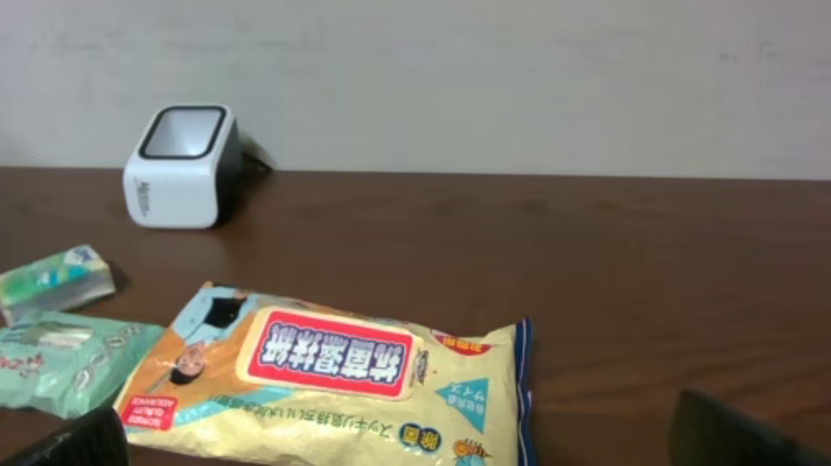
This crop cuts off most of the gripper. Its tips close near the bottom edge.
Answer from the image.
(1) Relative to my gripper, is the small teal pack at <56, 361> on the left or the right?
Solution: left
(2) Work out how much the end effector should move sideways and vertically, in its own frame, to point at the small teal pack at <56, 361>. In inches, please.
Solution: left 7.5, down 4.5
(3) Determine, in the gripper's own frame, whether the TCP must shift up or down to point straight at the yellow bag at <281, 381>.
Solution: down
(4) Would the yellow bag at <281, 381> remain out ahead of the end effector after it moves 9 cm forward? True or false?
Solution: True.
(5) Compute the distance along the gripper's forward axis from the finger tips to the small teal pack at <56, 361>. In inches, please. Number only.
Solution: 7.1
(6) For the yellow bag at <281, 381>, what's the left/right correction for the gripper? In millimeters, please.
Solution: left 54
